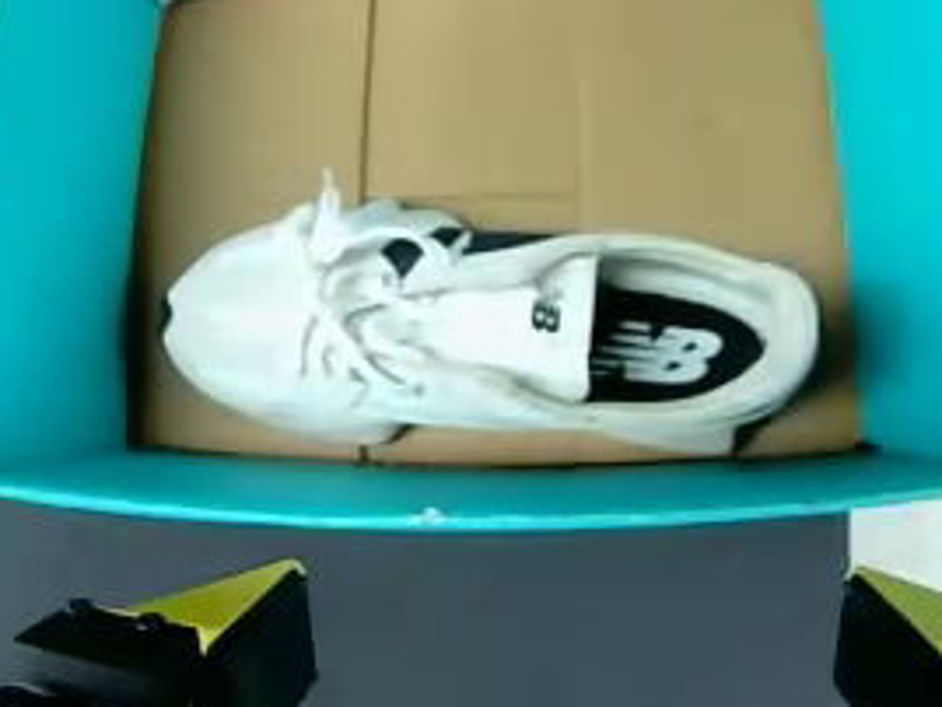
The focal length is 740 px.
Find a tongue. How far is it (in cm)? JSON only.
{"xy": [523, 330], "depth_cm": 26.3}
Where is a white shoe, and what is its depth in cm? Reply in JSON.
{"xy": [337, 323], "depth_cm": 27.7}
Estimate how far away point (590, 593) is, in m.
0.356
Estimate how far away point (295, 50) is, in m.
0.378
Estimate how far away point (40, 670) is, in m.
0.061
